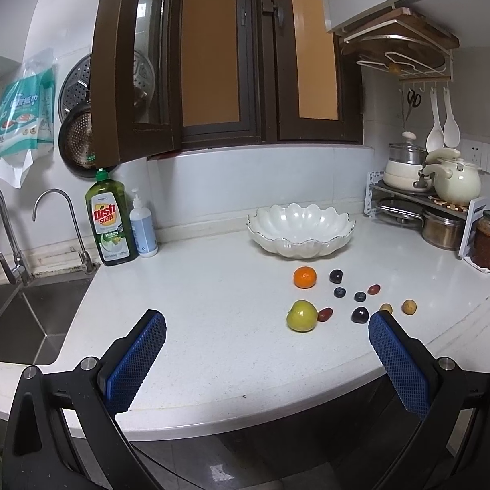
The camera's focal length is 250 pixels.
<question>Could you tell me how far apart the orange at (304, 277) and the green dish soap bottle at (106, 203) really are? (in centimetres) Answer in a sentence.</question>
<answer>Between the orange at (304, 277) and the green dish soap bottle at (106, 203), the distance is 49.8 cm.</answer>
<question>Could you tell me how far apart the green apple at (302, 317) and the white bottle at (142, 223) really are? (in centimetres) Answer in a sentence.</question>
<answer>Between the green apple at (302, 317) and the white bottle at (142, 223), the distance is 46.2 cm.</answer>
<question>Do you know how wide the green apple is? (in centimetres) Answer in a sentence.</question>
<answer>The breadth of the green apple is about 4.5 cm.</answer>
<question>If I'm looking through this camera, how far away is the white bottle at (142, 223)? (in centimetres) Answer in a sentence.</question>
<answer>The white bottle at (142, 223) appears at a camera distance of 57.3 cm.</answer>
<question>Depth to the green apple, please. (in centimetres) Answer in a sentence.</question>
<answer>In camera coordinates, the green apple has a depth of 35.0 cm.</answer>
